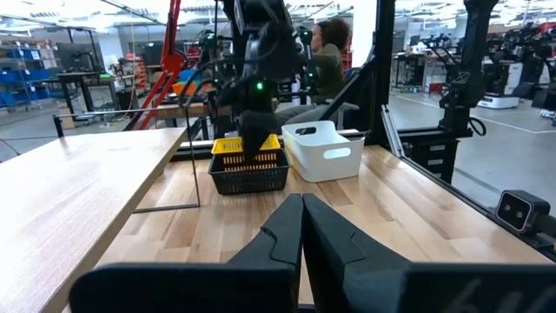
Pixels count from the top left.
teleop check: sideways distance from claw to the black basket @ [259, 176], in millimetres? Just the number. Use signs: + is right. -51
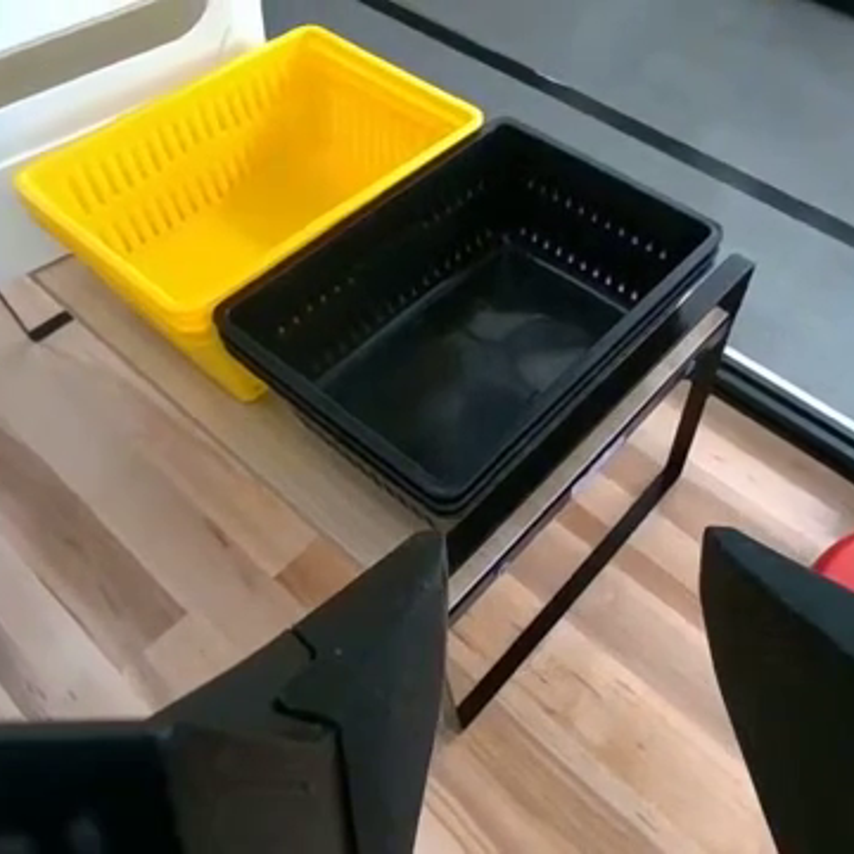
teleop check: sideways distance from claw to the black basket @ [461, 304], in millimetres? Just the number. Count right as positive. -33
